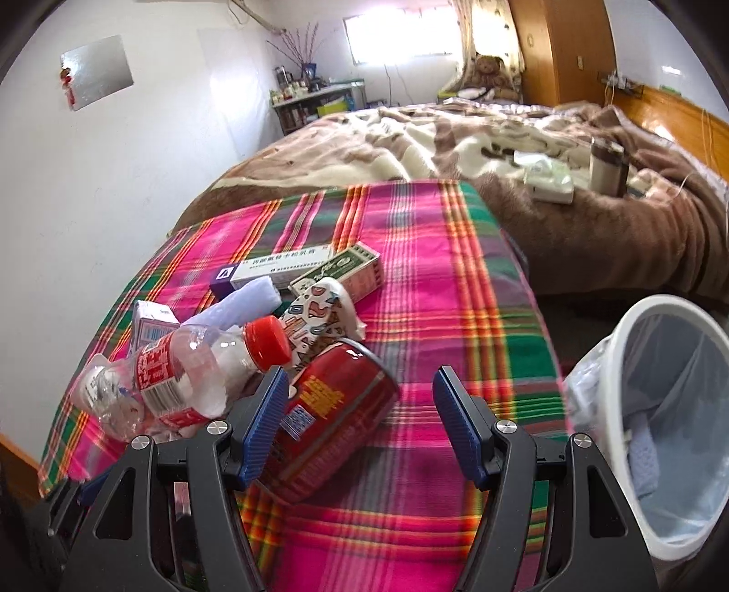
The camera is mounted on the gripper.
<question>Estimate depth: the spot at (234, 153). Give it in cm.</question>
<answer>156.3 cm</answer>
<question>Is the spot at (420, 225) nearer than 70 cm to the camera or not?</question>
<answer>yes</answer>
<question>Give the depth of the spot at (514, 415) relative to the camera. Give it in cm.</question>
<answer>13.5 cm</answer>
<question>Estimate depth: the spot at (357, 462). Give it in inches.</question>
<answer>5.4 in</answer>
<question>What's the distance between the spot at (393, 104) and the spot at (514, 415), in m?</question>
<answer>2.640 m</answer>
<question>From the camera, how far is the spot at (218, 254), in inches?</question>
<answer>13.8 in</answer>
